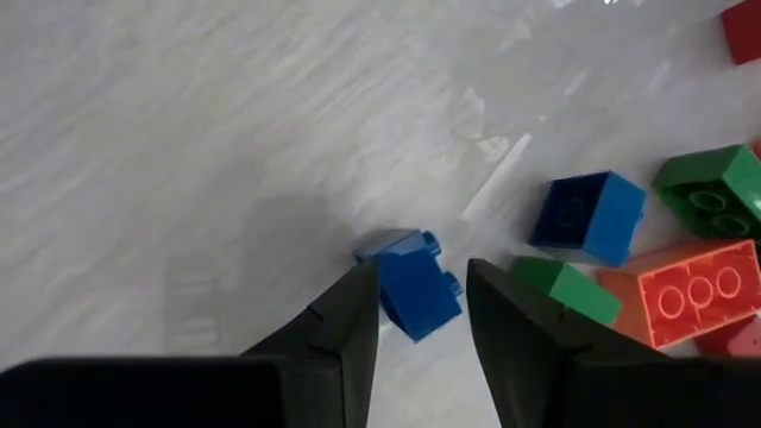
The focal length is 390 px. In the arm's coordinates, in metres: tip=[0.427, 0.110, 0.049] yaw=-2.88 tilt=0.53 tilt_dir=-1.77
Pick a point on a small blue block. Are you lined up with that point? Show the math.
Small blue block: pixel (409, 283)
Going straight down, the gripper lands at: (400, 276)
Error right in the picture ≈ 0.003 m
Error up in the picture ≈ -0.002 m
Picture right, in the arm's axes = (cos(yaw), sin(yaw)) = (cos(-2.88), sin(-2.88)) = (-0.966, -0.259)
Picture up, in the arm's axes = (-sin(yaw), cos(yaw)) = (0.259, -0.966)
Move = error right × picture right + error up × picture up = 0.003 × (-0.966, -0.259) + (-0.002) × (0.259, -0.966) = (-0.003, 0.001) m
New position = tip + move = (0.427, 0.110) + (-0.003, 0.001) = (0.424, 0.111) m
Length of the move = √((-0.003)² + 0.001²) = 0.003 m
Lined up (within 0.02 m)? 0.003 < 0.02, so yes
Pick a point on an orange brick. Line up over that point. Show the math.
Orange brick: pixel (678, 295)
Going straight down, the gripper lands at: (400, 276)
Error right in the picture ≈ 0.125 m
Error up in the picture ≈ -0.010 m
Picture right, in the arm's axes = (cos(yaw), sin(yaw)) = (cos(-2.88), sin(-2.88)) = (-0.966, -0.259)
Picture up, in the arm's axes = (-sin(yaw), cos(yaw)) = (0.259, -0.966)
Move = error right × picture right + error up × picture up = 0.125 × (-0.966, -0.259) + (-0.010) × (0.259, -0.966) = (-0.123, -0.023) m
New position = tip + move = (0.427, 0.110) + (-0.123, -0.023) = (0.304, 0.087) m
Length of the move = √((-0.123)² + (-0.023)²) = 0.125 m
Lined up to begin with (within 0.02 m)? 0.125 ≥ 0.02, so no
